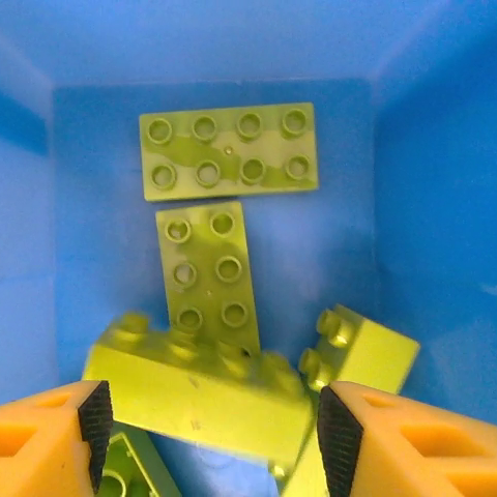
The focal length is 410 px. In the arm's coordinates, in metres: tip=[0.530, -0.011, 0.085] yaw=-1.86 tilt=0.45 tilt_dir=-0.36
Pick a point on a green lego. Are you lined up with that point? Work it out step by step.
Green lego: pixel (236, 150)
Where the gripper would land: (212, 370)
Offset right in the image ≈ 0.010 m
Offset up in the image ≈ 0.070 m
Image right, in the arm's axes = (cos(yaw), sin(yaw)) = (cos(-1.86), sin(-1.86)) = (-0.285, -0.958)
Image up, in the arm's axes = (-sin(yaw), cos(yaw)) = (0.958, -0.285)
Move = offset right × image right + offset up × image up = 0.010 × (-0.285, -0.958) + 0.070 × (0.958, -0.285) = (0.064, -0.030) m
Target = tip + move = (0.530, -0.011) + (0.064, -0.030) = (0.594, -0.041) m
Distance to move = √(0.064² + (-0.030)²) = 0.071 m
Lined up (within 0.02 m)? 0.071 ≥ 0.02, so no
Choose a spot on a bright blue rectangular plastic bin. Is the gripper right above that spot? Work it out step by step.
Bright blue rectangular plastic bin: pixel (20, 235)
Where the gripper would land: (212, 370)
Offset right in the image ≈ -0.063 m
Offset up in the image ≈ 0.041 m
Image right, in the arm's axes = (cos(yaw), sin(yaw)) = (cos(-1.86), sin(-1.86)) = (-0.285, -0.958)
Image up, in the arm's axes = (-sin(yaw), cos(yaw)) = (0.958, -0.285)
Move = offset right × image right + offset up × image up = -0.063 × (-0.285, -0.958) + 0.041 × (0.958, -0.285) = (0.057, 0.049) m
Target = tip + move = (0.530, -0.011) + (0.057, 0.049) = (0.587, 0.038) m
Distance to move = √(0.057² + 0.049²) = 0.075 m
Lined up (within 0.02 m)? 0.075 ≥ 0.02, so no
